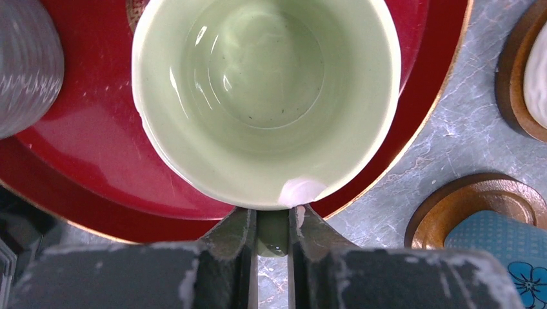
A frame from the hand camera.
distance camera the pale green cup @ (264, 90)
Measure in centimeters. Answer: About 14.1 cm from the camera.
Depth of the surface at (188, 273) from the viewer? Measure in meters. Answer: Its depth is about 0.034 m.
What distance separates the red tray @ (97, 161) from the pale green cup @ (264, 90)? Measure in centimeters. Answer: Looks like 13.1 cm.
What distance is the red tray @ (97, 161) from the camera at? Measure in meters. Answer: Estimated at 0.188 m.
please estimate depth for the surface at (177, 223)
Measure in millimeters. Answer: The depth is 202 mm.
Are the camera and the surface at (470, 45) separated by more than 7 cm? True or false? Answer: True.
